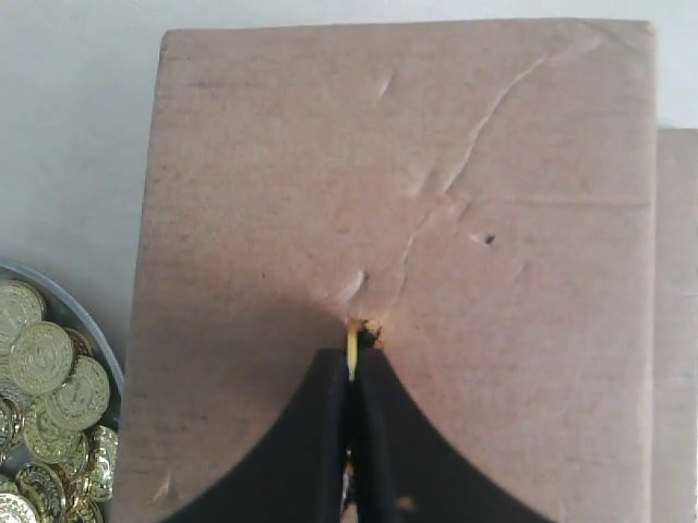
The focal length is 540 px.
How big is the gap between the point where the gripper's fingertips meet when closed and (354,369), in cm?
1.7

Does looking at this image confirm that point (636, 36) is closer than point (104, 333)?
Yes

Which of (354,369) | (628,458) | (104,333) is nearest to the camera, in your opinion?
(354,369)

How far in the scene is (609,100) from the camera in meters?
0.13

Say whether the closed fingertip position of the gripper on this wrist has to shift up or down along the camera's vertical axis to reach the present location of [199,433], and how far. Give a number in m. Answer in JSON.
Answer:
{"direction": "down", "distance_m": 0.020}

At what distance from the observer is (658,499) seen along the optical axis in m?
0.21

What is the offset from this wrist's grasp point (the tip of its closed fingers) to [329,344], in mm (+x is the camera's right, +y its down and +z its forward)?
(-4, -5, 22)

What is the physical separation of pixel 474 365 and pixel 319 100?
0.08 metres

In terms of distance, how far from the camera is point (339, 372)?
0.338 feet

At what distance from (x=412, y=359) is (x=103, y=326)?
19.8 centimetres

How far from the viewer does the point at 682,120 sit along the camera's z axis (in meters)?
0.23

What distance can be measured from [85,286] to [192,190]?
0.16 metres

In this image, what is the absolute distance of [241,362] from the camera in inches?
5.75

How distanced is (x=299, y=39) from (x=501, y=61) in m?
0.06

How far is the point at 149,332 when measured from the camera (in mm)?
152

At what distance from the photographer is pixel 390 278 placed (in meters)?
0.14

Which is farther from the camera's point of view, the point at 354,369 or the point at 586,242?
the point at 586,242

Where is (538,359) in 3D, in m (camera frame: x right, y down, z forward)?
(0.046, 0.029, 0.132)

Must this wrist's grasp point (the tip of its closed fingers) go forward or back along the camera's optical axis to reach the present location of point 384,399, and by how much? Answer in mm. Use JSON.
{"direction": "back", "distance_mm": 28}

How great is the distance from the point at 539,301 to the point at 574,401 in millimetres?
25

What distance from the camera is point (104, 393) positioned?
0.25 m

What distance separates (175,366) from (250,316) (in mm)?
26

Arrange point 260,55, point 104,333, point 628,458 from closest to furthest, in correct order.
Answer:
point 628,458
point 260,55
point 104,333

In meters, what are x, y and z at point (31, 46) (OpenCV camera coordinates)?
(-0.173, -0.107, 0.297)

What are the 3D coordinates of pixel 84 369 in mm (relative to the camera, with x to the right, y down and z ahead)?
(-125, 61, 258)

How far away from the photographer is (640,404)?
0.13m
